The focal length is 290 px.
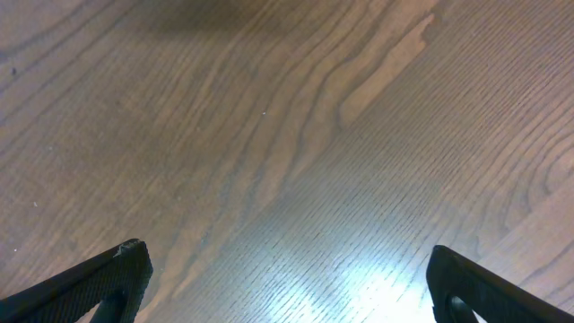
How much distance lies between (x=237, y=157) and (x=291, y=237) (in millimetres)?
89

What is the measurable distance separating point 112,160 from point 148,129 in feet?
0.143

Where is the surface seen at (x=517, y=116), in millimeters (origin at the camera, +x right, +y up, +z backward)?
(213, 40, -263)

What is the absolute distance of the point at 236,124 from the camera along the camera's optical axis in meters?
0.260

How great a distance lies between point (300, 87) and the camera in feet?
0.847

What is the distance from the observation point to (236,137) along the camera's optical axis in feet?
0.858

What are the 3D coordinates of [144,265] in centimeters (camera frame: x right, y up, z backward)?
(-4.7, -3.6, -9.8)

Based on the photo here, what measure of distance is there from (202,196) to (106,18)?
177mm

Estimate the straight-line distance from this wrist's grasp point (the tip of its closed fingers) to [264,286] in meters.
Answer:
0.200

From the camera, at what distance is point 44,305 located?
0.207 ft

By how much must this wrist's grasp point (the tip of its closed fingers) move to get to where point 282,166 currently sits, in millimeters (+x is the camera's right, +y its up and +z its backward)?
(-1, 29, -170)

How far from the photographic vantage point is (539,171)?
0.879ft

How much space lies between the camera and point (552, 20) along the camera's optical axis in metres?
0.255

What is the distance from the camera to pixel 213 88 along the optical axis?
25.7cm

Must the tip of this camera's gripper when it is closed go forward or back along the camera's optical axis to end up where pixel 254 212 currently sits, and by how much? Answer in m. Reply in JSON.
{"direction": "forward", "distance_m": 0.173}

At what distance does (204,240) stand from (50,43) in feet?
0.719

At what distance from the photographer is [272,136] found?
0.262m

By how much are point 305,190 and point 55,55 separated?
0.251 m

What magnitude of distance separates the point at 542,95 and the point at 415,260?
0.621 feet

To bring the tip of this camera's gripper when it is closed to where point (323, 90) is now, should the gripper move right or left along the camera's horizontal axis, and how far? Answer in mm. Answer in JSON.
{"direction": "right", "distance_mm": 35}

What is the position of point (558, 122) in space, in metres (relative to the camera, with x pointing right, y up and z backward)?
(0.251, 0.035, -0.264)

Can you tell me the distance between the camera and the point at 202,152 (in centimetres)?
26.2
